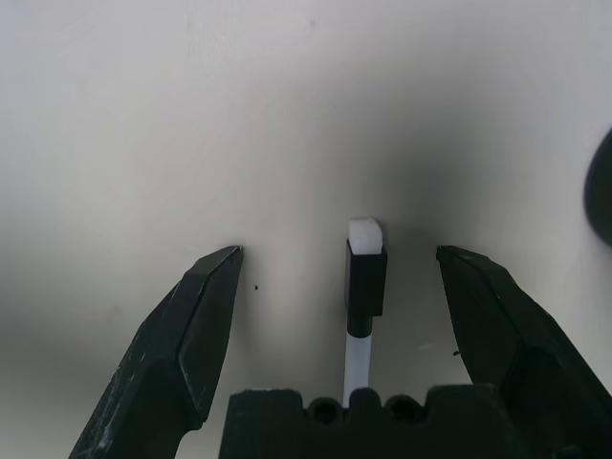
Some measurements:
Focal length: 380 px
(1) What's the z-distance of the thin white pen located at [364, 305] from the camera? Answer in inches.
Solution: About 4.8 inches.
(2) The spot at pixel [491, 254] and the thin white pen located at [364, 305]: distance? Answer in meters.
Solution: Close to 0.047 meters.
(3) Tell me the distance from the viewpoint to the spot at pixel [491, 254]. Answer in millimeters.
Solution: 128 millimeters from the camera.
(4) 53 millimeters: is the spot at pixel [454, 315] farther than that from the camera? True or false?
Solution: true
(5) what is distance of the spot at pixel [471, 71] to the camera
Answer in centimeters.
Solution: Roughly 10.4 centimeters from the viewpoint.
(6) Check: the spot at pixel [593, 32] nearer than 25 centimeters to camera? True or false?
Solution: true
